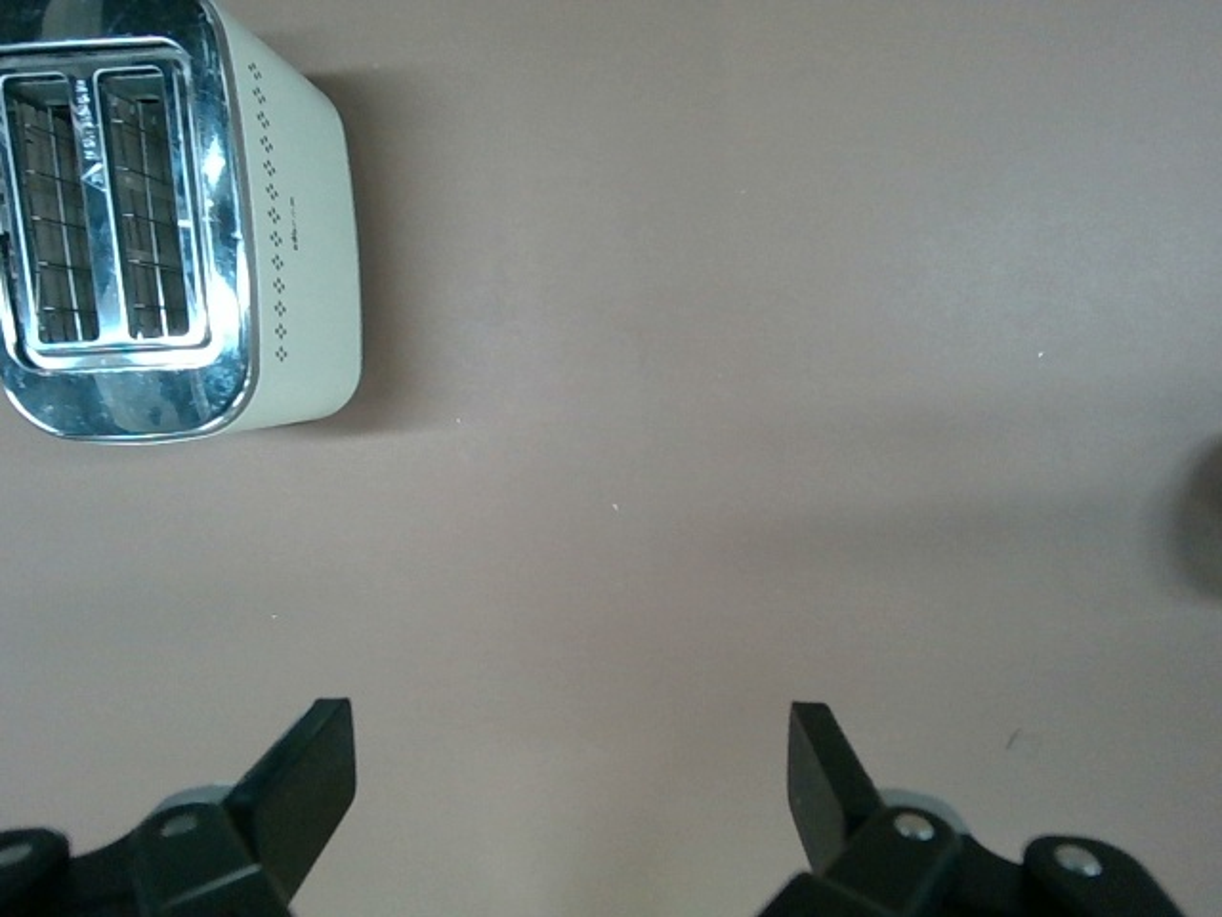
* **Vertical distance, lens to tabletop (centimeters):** 57.5
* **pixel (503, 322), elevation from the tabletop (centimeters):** 0.0
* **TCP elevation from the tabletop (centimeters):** 42.0
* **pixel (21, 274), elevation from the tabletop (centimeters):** 16.7
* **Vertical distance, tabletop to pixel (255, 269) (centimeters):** 16.5
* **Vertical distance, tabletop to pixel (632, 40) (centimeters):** 0.0
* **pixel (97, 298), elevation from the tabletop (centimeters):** 16.4
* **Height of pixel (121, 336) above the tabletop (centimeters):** 16.9
